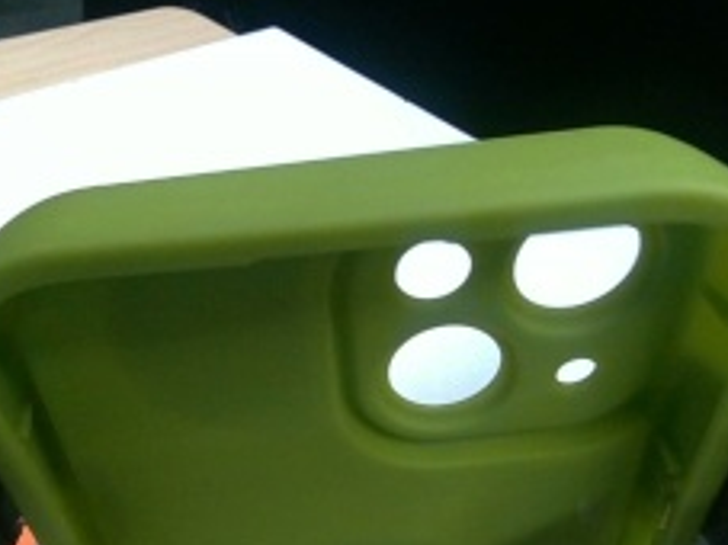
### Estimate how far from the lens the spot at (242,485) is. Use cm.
8.0

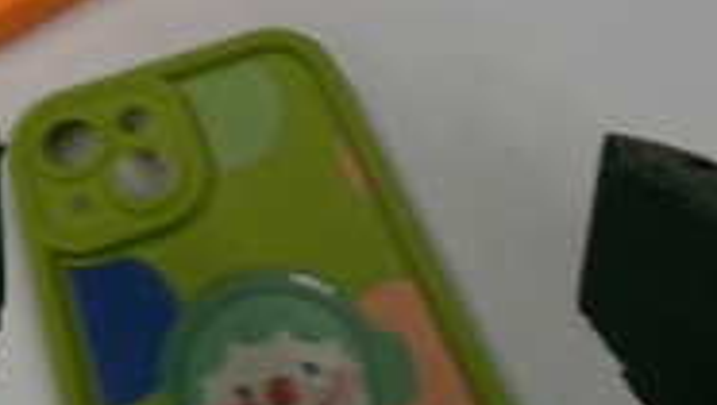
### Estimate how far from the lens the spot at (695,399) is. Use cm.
8.9

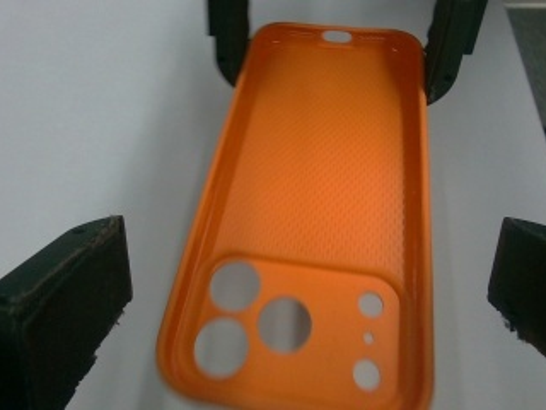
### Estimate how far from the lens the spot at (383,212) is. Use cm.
17.9

